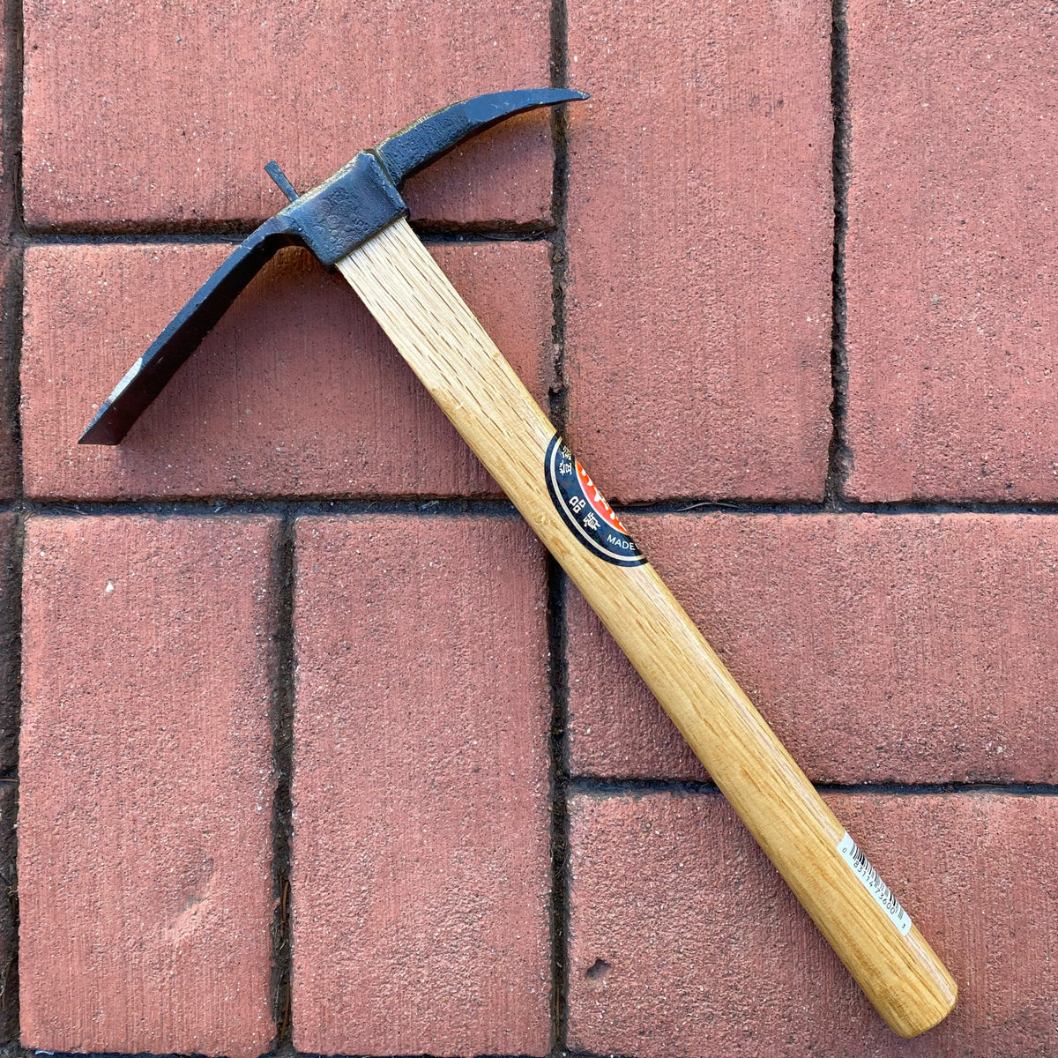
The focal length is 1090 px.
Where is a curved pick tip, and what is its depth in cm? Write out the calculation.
Position in the image: (461, 126)
Edge pixels: (381, 160), (586, 92)
Span in the image = √((586 - 381)² + (160 - 92)²) = 216 px
Physical span ≈ 7.8 cm
Distance from the camera = focal length × physical span / span in the image = 1090 × 7.8 / 216 = 39.4 cm
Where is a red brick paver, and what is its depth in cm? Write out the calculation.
Position in the image: (255, 374)
Edge pixels: (22, 377), (551, 369)
Span in the image = √((551 - 22)² + (377 - 369)²) = 529 px
Physical span ≈ 20.8 cm
Distance from the camera = focal length × physical span / span in the image = 1090 × 20.8 / 529 = 42.9 cm
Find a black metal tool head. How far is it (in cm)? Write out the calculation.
Position in the image: (316, 232)
Edge pixels: (84, 435), (562, 88)
Span in the image = √((562 - 84)² + (435 - 88)²) = 591 px
Physical span ≈ 21.2 cm
Distance from the camera = focal length × physical span / span in the image = 1090 × 21.2 / 591 = 39.1 cm
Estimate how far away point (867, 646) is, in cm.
42.7
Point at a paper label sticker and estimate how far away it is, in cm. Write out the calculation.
Position in the image: (586, 508)
Edge pixels: (547, 446), (628, 565)
Span in the image = √((628 - 547)² + (565 - 446)²) = 144 px
Physical span ≈ 5.1 cm
Distance from the camera = focal length × physical span / span in the image = 1090 × 5.1 / 144 = 38.6 cm
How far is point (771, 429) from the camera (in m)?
0.43
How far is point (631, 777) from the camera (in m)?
0.43
